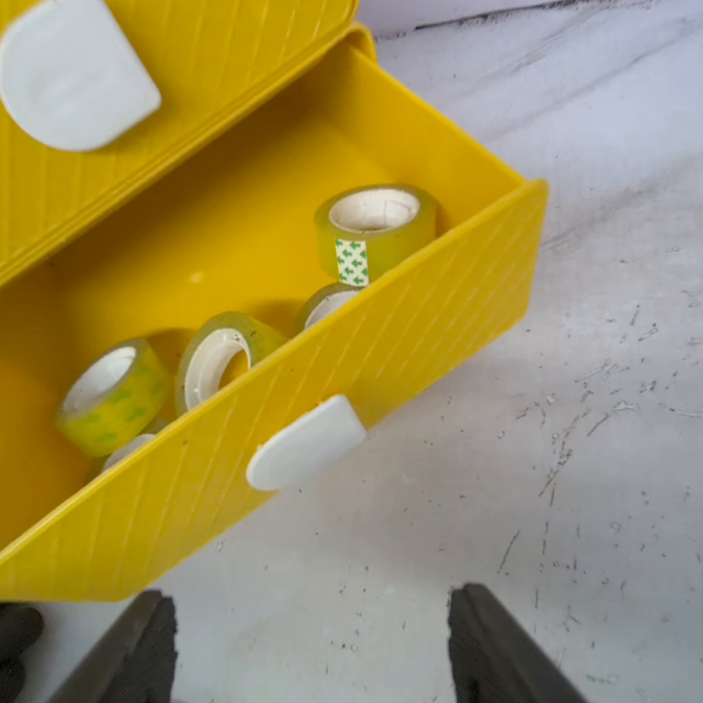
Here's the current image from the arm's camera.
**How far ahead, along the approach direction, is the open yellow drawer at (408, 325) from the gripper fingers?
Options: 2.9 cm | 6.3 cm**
6.3 cm

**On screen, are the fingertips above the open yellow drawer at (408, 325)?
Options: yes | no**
no

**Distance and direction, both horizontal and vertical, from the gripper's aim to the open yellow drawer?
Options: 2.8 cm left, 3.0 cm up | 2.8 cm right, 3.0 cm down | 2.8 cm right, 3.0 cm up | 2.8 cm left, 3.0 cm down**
2.8 cm right, 3.0 cm up

